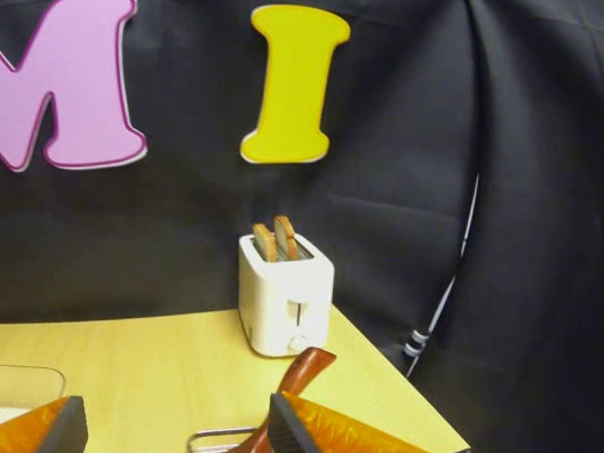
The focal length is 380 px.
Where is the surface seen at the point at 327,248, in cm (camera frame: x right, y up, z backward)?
(5.2, -4.8, -72.3)

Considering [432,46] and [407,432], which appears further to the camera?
[432,46]

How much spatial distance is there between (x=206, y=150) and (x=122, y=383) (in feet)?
1.386

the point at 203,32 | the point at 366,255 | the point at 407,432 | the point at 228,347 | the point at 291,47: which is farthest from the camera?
the point at 366,255

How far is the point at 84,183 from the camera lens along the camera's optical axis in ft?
1.559

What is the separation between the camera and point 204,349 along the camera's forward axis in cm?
55.8

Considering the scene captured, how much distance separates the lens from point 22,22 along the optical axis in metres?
0.321

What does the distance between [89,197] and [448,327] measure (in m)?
0.745

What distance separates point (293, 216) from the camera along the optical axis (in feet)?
2.256

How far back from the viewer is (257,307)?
1.757ft

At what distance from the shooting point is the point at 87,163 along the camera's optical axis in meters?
0.461

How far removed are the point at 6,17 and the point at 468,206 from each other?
2.791 ft

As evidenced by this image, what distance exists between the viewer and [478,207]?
2.160 ft

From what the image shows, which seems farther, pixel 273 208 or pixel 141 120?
pixel 273 208

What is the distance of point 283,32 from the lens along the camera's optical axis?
0.502 m

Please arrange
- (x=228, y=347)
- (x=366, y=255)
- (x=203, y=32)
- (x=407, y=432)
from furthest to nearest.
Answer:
(x=366, y=255) → (x=228, y=347) → (x=203, y=32) → (x=407, y=432)

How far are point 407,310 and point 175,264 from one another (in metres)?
0.504

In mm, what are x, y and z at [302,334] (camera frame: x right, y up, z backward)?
(8, -183, -543)

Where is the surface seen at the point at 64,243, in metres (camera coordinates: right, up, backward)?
(-0.378, -0.028, -0.501)

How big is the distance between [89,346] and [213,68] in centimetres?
55.3

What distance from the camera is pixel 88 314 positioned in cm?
57.6

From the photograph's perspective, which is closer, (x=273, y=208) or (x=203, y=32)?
(x=203, y=32)

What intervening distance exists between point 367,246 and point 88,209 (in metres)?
0.515
